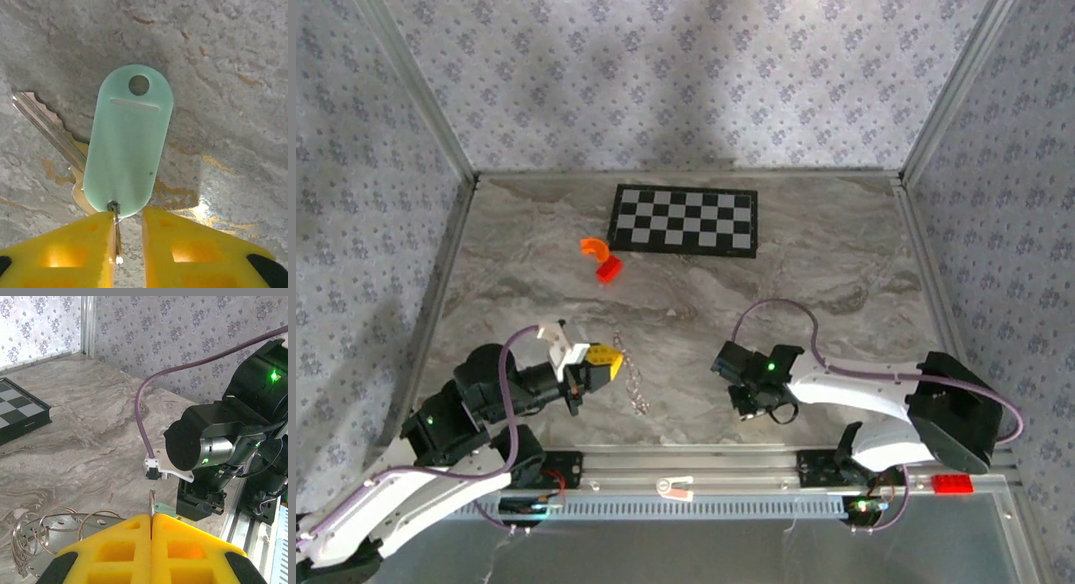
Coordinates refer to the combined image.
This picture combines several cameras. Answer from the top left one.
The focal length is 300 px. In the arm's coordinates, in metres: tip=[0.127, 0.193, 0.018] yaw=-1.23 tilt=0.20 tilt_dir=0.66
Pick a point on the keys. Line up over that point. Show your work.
Keys: at (126, 139)
Going straight down, the gripper lands at: (129, 221)
Gap right in the picture ~ 0.000 m
Gap up in the picture ~ 0.028 m
Picture right, in the arm's axes = (cos(yaw), sin(yaw)) = (cos(-1.23), sin(-1.23)) = (0.334, -0.942)
Picture up, in the arm's axes = (-sin(yaw), cos(yaw)) = (0.942, 0.334)
Move = gap right * picture right + gap up * picture up = 0.000 * (0.334, -0.942) + 0.028 * (0.942, 0.334) = (0.026, 0.009) m
New position = tip + move = (0.127, 0.193) + (0.026, 0.009) = (0.153, 0.202) m
Length of the move = sqrt(0.026**2 + 0.009**2) = 0.028 m
Already lined up (within 0.02 m)? 0.028 >= 0.02, so no
